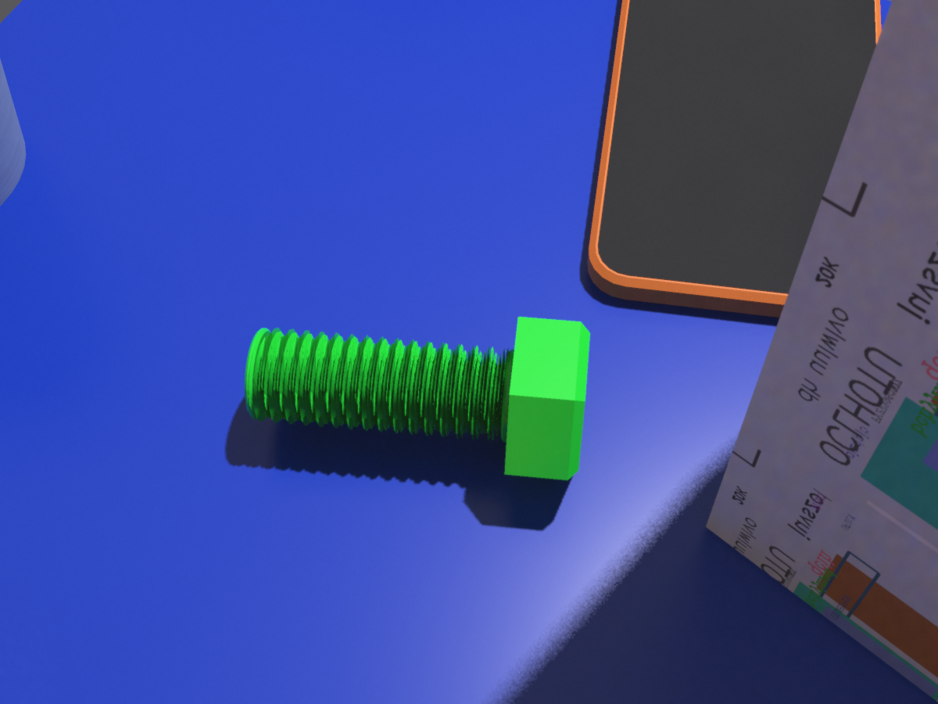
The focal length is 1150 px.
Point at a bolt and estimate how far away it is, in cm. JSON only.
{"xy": [434, 389], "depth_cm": 22.9}
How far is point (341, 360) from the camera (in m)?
0.233
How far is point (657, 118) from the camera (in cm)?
28.7
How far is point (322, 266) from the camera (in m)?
0.275
